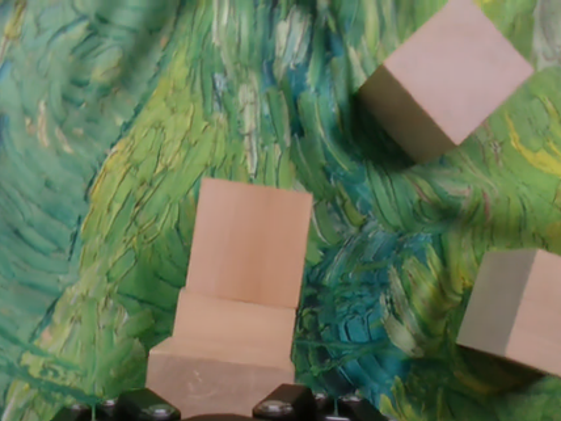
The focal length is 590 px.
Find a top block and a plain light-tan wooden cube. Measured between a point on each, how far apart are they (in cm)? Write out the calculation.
Top block: pixel (253, 217), depth ≈ 30.1 cm
Plain light-tan wooden cube: pixel (551, 315), depth ≈ 30.5 cm
Difference in the image plane ≈ 16.1 cm
Depth difference = 30.5 - 30.1 = 0.4 cm
Distance = √(difference in the image plane² + depth difference²) = √(16.1² + 0.4²) = 16.1 cm
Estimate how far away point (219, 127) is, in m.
0.360
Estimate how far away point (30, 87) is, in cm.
35.4
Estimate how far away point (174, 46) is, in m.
0.360
